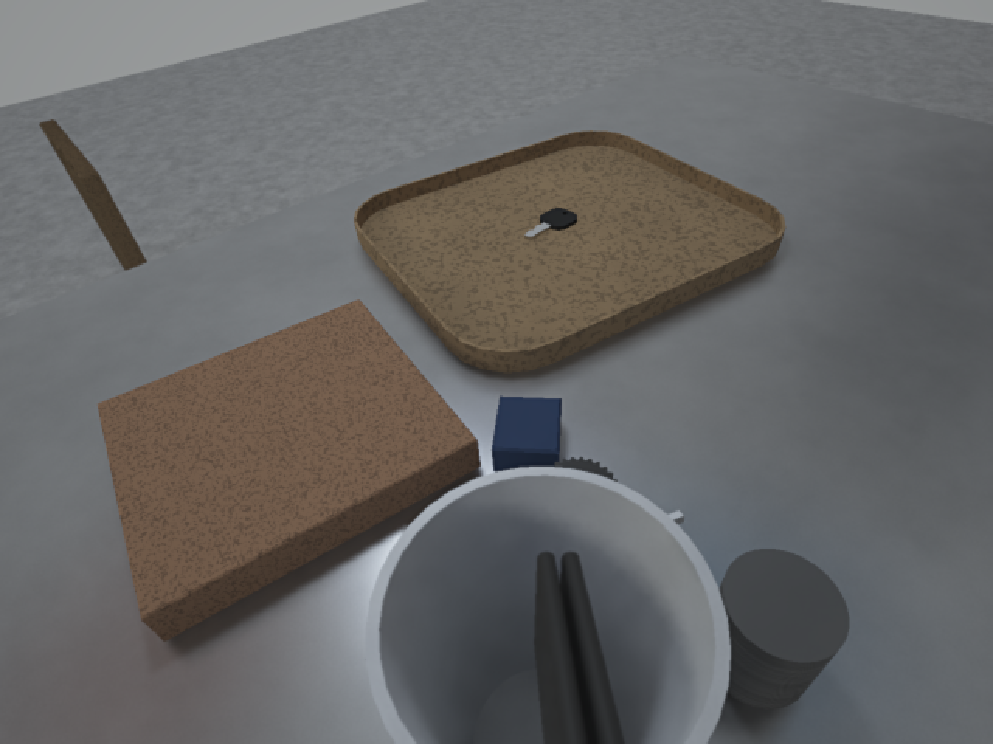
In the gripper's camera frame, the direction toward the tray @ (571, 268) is up.
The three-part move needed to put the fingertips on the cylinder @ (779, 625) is 0.079 m to the right, 0.058 m down and 0.062 m forward.
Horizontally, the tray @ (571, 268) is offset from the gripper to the right.
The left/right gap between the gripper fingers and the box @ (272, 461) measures 0.113 m to the left.
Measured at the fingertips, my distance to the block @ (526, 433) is 0.172 m.
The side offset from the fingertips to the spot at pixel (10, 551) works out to 0.234 m to the left.
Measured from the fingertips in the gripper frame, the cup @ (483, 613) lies 0.015 m to the left, 0.054 m down and 0.064 m forward.
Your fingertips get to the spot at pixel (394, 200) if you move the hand 0.090 m to the left, 0.067 m up and 0.417 m forward.
